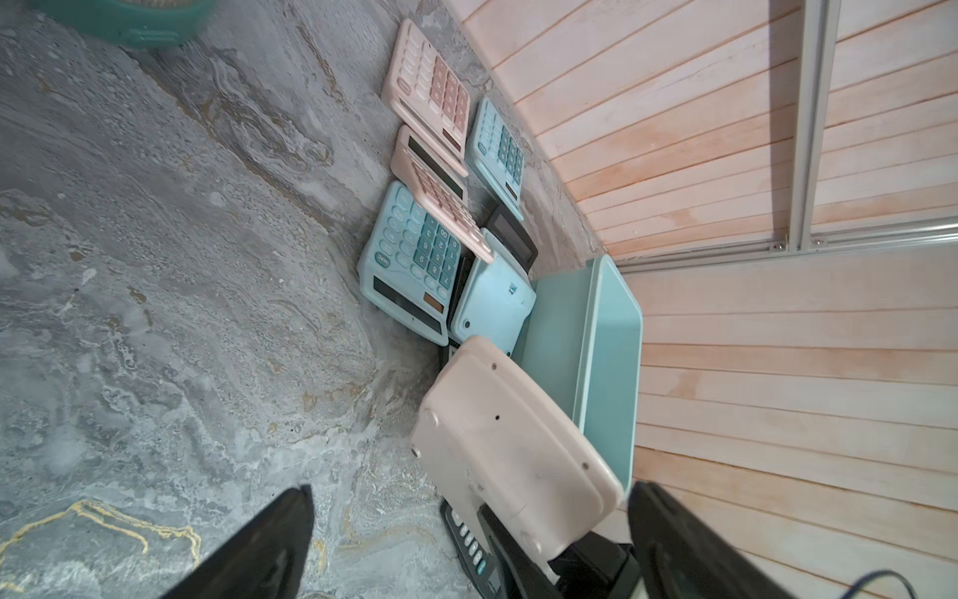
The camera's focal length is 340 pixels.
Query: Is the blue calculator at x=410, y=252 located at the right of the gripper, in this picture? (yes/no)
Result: No
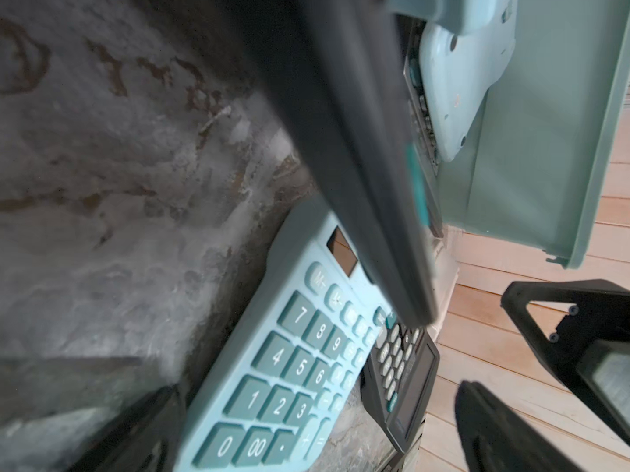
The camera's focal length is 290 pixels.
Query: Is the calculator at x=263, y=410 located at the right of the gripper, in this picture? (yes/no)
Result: No
